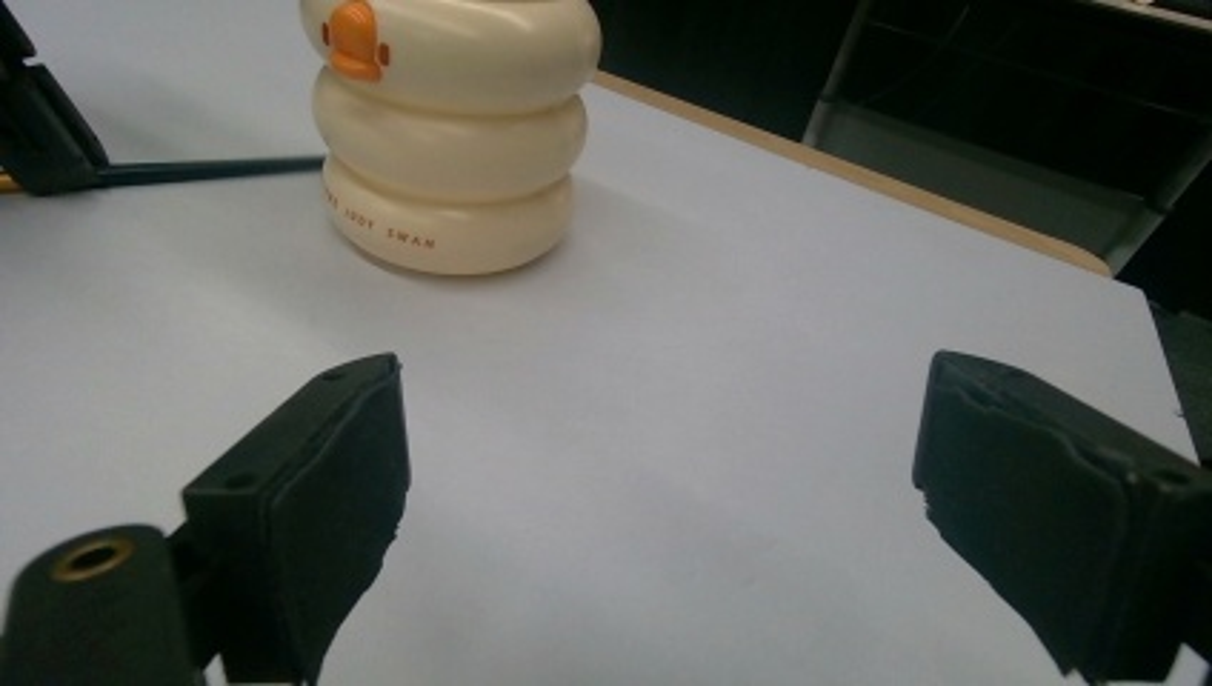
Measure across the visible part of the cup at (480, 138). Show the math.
Actual span: about 9.3 cm
Endpoints: (324, 138), (584, 138)
Span in pixels = 584 - 324 = 260 px
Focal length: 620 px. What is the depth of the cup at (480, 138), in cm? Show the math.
Distance = focal length * actual span / span in pixels = 620 * 9.3 / 260 = 22.2 cm
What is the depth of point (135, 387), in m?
0.180
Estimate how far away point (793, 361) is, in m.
0.246
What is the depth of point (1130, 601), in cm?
6.2
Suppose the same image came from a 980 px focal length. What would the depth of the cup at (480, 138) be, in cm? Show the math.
Distance = focal length * actual span / span in pixels = 980 * 9.3 / 260 = 35.1 cm
